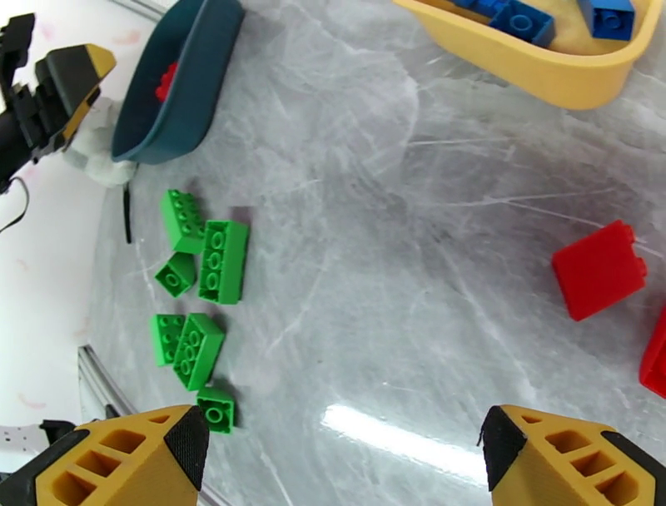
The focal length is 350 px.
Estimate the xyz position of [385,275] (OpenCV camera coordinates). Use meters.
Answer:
(0.026, 0.012, 0.206)

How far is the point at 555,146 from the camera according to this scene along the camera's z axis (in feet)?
0.516

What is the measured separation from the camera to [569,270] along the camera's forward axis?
12.4 cm

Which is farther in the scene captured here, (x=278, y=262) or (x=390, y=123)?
(x=278, y=262)

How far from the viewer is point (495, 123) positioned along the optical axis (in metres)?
0.177

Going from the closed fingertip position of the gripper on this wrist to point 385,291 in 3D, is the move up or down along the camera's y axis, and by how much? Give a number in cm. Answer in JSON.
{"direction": "up", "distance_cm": 2.8}

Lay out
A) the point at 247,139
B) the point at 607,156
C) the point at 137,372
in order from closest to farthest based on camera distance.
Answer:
the point at 607,156
the point at 247,139
the point at 137,372

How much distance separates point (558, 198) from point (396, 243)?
97 mm

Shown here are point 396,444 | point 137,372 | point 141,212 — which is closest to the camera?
point 396,444

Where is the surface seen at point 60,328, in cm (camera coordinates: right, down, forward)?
(-54.6, 14.2, 49.6)

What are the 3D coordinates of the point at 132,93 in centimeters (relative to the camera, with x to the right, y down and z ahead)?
(-27.8, -21.5, 36.5)

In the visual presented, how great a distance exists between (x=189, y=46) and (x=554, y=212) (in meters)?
0.340

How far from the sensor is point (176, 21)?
36.9 cm

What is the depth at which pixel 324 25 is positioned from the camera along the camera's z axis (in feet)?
0.861

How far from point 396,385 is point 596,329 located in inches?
4.64

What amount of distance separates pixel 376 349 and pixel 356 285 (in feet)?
0.134

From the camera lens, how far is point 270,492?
0.236 metres

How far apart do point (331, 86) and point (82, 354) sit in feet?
2.151

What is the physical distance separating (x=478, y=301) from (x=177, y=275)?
0.846 feet

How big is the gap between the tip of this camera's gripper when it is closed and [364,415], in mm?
123

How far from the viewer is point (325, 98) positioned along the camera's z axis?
0.816 feet

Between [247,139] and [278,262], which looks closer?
[278,262]

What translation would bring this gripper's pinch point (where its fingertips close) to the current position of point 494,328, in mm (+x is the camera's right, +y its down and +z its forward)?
(77, -11, 78)

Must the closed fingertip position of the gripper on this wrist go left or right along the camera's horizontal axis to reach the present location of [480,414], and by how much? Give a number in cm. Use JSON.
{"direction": "right", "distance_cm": 7.3}

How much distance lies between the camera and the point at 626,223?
13.2cm

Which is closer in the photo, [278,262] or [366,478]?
[366,478]

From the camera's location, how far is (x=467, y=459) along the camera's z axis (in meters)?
0.163
